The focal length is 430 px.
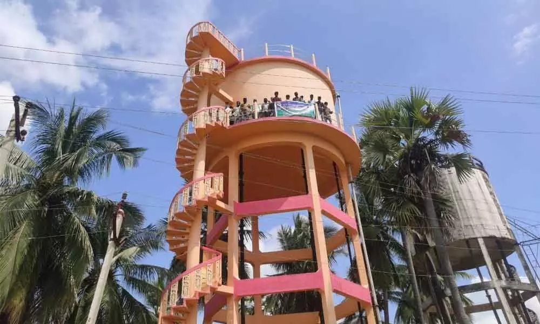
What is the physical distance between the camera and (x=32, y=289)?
642 inches

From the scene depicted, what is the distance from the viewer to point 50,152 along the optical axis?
61.7 ft

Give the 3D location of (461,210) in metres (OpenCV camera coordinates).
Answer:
(10.32, 2.63, 22.89)

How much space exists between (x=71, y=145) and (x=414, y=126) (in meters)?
15.5

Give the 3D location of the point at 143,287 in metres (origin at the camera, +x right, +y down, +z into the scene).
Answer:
(-6.33, 6.27, 21.36)

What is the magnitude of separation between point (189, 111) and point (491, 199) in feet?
56.9

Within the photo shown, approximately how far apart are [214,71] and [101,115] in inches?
236

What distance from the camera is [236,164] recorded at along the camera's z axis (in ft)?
60.7

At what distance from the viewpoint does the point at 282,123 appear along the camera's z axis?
18.0 metres

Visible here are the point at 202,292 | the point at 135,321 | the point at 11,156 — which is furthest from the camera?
the point at 135,321

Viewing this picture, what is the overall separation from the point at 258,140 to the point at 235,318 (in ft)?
24.0

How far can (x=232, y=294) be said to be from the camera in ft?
50.3

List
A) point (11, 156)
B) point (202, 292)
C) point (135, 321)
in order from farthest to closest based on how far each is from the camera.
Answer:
1. point (135, 321)
2. point (11, 156)
3. point (202, 292)

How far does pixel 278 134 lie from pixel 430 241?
8785 mm

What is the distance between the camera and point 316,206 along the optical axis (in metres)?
16.8

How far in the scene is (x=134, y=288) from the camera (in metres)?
21.2

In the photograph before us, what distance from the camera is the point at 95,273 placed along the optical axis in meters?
19.9

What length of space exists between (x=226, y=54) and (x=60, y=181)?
9.62 meters

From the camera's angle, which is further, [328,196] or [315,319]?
[328,196]

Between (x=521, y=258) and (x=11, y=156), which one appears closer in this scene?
(x=11, y=156)

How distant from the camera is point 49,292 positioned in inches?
665

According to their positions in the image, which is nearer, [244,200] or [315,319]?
[315,319]

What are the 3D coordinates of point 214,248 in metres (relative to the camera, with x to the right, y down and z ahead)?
(-2.60, 4.00, 19.77)
